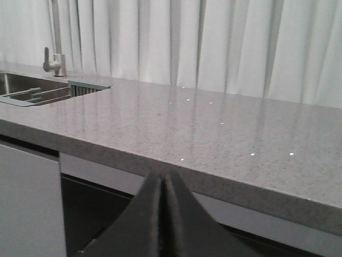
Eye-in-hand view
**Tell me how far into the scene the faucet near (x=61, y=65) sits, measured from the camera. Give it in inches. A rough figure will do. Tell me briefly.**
Relative to the camera, the faucet near (x=61, y=65) sits at a depth of 44 in.

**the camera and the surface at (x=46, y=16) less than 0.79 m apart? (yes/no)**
no

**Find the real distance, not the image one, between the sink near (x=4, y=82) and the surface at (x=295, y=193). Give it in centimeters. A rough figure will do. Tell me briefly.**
The sink near (x=4, y=82) and the surface at (x=295, y=193) sit about 126 cm from each other.

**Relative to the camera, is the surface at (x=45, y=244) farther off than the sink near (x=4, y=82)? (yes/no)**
no

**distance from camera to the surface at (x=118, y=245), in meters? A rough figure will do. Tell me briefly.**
The estimated depth of the surface at (x=118, y=245) from the camera is 0.07 m.

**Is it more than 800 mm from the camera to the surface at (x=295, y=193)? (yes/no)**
no

